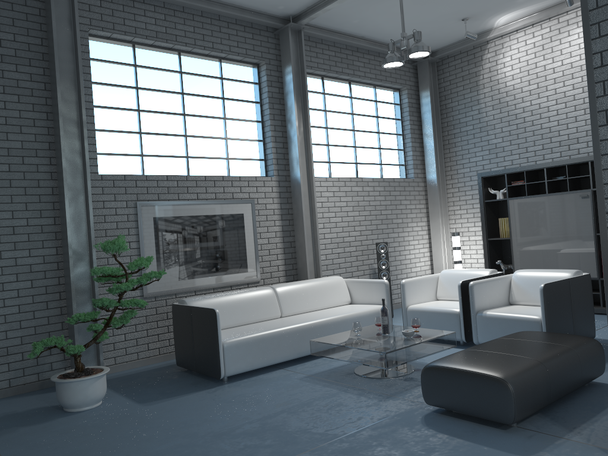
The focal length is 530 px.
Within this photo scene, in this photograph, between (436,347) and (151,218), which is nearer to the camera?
(436,347)

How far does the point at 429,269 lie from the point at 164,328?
15.2 feet

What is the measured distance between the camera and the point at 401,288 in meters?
5.74

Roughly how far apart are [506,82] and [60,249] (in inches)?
251

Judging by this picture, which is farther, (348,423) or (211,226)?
(211,226)

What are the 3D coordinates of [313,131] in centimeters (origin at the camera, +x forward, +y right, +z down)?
(745, 14, -137)

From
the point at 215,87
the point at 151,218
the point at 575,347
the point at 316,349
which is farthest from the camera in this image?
the point at 215,87

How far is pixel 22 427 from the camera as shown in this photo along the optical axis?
3.83 metres

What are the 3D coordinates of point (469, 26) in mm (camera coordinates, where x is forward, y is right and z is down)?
(7468, 2354, -2859)

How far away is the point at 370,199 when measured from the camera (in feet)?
25.7

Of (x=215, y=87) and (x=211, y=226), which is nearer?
(x=211, y=226)

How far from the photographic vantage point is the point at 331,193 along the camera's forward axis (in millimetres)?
7323

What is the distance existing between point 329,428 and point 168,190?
3401 mm

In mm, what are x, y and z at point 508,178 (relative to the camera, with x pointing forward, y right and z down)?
(7215, 2803, -679)

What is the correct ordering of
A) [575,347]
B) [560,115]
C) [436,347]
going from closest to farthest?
1. [575,347]
2. [436,347]
3. [560,115]

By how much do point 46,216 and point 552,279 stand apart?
487 cm

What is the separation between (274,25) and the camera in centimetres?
659

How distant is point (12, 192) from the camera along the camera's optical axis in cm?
482

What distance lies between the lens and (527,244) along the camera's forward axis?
6.99 metres

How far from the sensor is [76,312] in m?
4.91

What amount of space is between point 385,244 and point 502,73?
3.13 metres

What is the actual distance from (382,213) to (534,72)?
2.89 m

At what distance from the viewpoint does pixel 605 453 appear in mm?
2703
